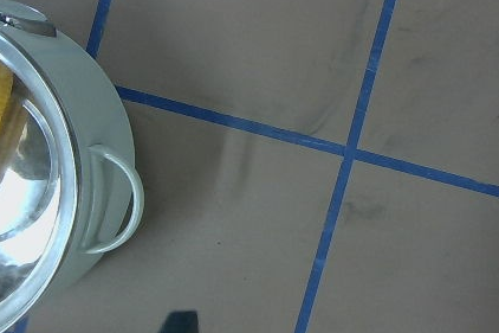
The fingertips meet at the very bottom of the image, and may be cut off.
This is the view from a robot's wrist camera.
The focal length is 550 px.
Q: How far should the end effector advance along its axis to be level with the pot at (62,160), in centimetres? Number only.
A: 19.8
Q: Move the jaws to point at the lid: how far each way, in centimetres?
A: left: 25.8 / up: 1.0
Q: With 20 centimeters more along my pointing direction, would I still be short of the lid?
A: yes
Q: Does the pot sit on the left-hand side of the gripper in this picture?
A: yes
